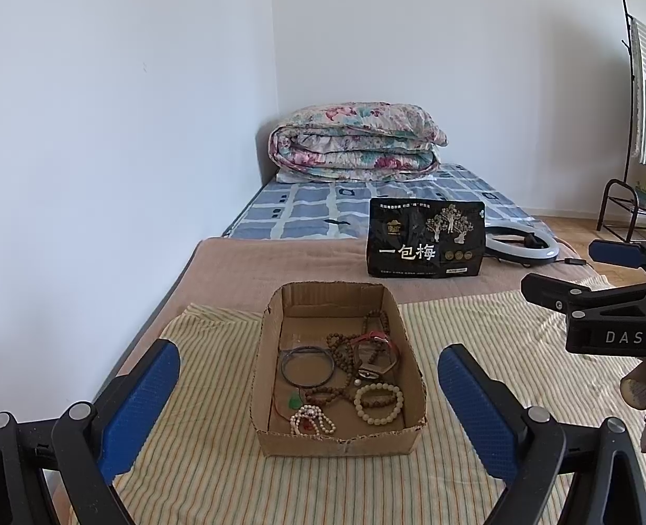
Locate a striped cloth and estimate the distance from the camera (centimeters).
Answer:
(357, 500), 25.4 centimeters

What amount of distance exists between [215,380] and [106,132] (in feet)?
1.30

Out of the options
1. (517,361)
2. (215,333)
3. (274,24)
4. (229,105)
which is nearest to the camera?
(517,361)

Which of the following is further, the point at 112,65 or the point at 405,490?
the point at 112,65

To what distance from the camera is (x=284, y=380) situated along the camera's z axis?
0.40 m

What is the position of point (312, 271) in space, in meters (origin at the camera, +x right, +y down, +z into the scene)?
(-0.020, 0.018, 0.651)

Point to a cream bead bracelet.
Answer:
[379,403]

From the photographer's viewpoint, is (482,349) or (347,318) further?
(347,318)

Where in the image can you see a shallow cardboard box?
(341,439)

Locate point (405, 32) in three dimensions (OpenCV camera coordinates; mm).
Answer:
(472, -1243, 1393)

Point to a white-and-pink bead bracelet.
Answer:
(312,416)

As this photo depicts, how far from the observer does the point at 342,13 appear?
1.36 m

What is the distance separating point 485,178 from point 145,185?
6.115ft

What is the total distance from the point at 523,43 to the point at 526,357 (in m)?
1.95

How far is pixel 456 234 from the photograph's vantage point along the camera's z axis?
59.2 centimetres

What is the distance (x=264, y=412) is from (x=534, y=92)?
7.057 ft

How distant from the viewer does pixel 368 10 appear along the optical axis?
1.34 m

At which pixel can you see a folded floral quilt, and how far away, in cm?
[352, 144], 126.2 cm

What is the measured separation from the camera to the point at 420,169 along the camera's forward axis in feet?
4.27

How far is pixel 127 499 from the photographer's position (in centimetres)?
22.6

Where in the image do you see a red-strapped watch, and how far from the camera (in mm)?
[375,353], 426 mm

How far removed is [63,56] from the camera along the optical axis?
0.24m

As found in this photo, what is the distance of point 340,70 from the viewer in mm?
1522
